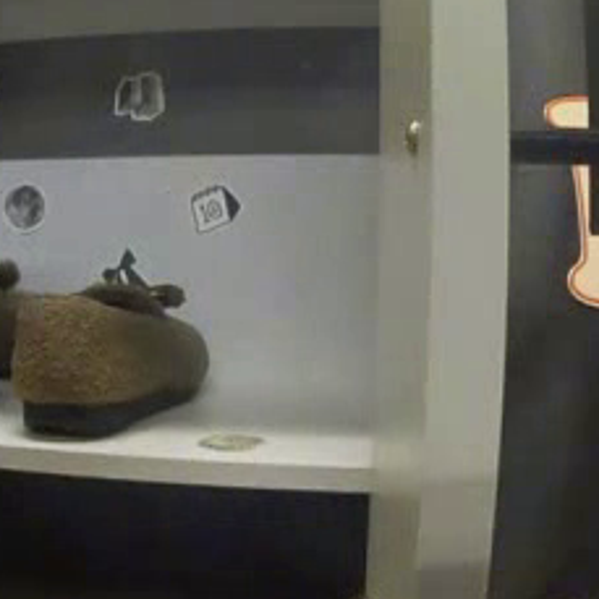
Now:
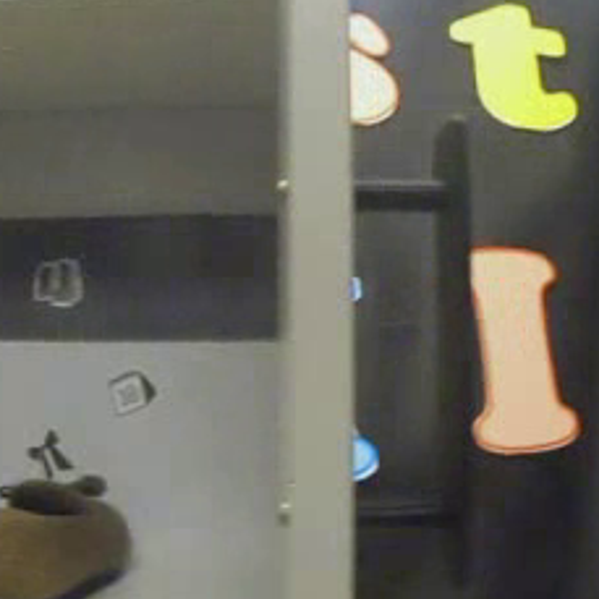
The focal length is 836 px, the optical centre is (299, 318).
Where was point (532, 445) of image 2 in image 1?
out of view
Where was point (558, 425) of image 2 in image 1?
out of view
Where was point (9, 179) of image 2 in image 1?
[90, 0]
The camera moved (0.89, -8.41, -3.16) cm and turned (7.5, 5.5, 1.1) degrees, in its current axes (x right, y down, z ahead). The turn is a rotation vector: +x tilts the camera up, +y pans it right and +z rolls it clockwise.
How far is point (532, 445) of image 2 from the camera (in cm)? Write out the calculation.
In image 1: out of view, so can't triangulate
Depth by eye ≈ 112.3 cm
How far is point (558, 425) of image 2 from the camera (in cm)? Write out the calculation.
In image 1: out of view, so can't triangulate
Depth by eye ≈ 113.1 cm
